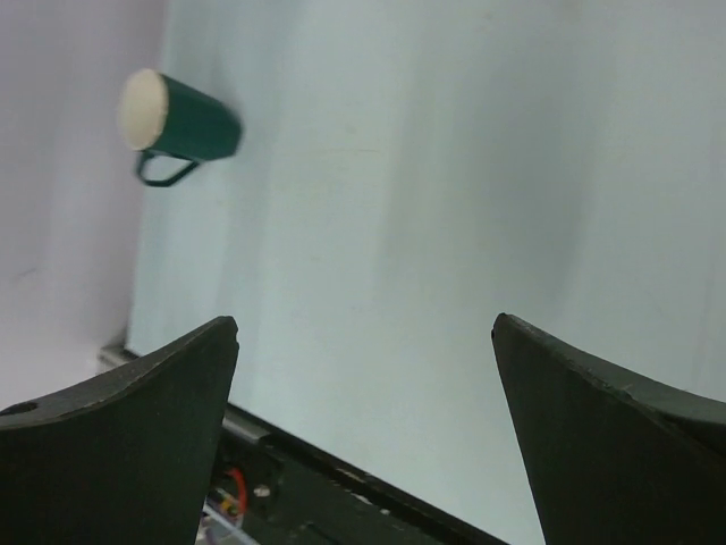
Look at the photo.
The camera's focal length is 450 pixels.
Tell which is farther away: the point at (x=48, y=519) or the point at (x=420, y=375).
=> the point at (x=420, y=375)
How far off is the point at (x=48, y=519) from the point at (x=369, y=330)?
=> 0.369 meters
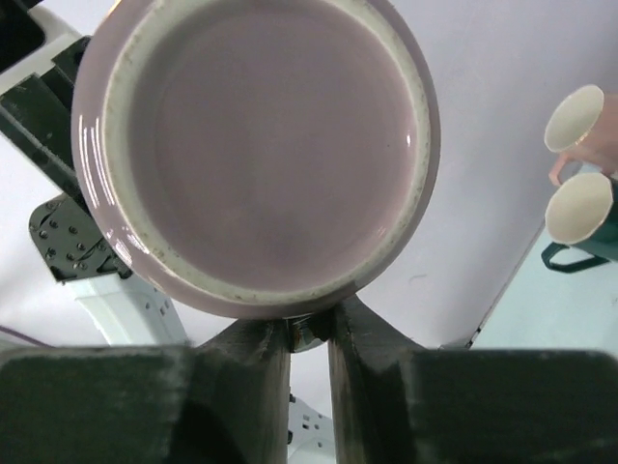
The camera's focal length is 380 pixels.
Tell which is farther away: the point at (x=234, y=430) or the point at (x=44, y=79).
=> the point at (x=44, y=79)
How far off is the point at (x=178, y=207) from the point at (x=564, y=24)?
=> 0.693 meters
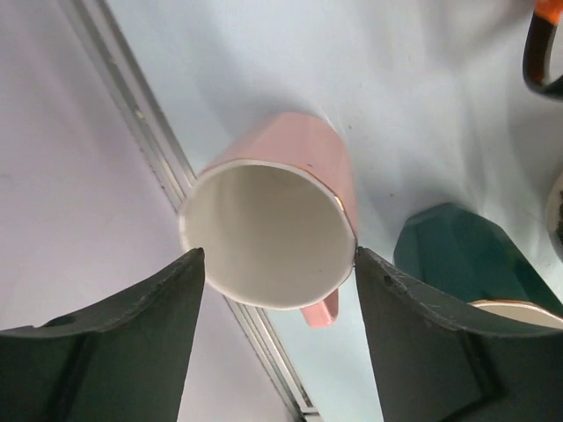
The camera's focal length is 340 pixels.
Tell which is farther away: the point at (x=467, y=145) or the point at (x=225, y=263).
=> the point at (x=467, y=145)
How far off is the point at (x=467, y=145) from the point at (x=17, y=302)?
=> 0.294 meters
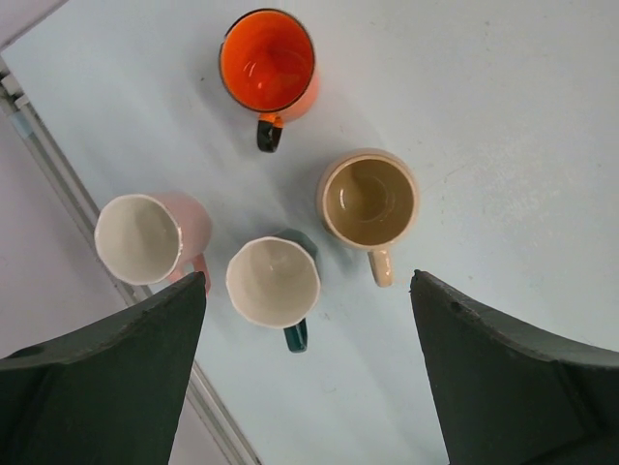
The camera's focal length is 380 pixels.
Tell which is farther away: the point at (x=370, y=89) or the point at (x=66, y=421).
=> the point at (x=370, y=89)
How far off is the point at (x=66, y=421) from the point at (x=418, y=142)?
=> 0.404 meters
